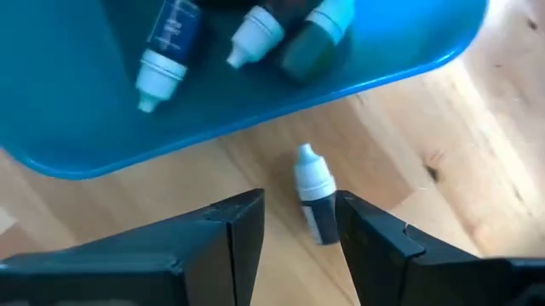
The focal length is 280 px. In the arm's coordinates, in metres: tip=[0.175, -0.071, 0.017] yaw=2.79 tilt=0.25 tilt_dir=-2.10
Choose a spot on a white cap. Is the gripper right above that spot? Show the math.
White cap: pixel (315, 176)
Going straight down, the gripper lands at: (297, 186)
Offset right in the image ≈ 0.009 m
Offset up in the image ≈ 0.005 m
Image right, in the arm's axes = (cos(yaw), sin(yaw)) = (cos(2.79), sin(2.79)) = (-0.939, 0.344)
Image up, in the arm's axes = (-sin(yaw), cos(yaw)) = (-0.344, -0.939)
Move = offset right × image right + offset up × image up = 0.009 × (-0.939, 0.344) + 0.005 × (-0.344, -0.939) = (-0.010, -0.002) m
Target = tip + move = (0.175, -0.071) + (-0.010, -0.002) = (0.165, -0.073) m
Length of the move = √((-0.010)² + (-0.002)²) = 0.010 m
Lined up (within 0.02 m)? 0.010 < 0.02, so yes
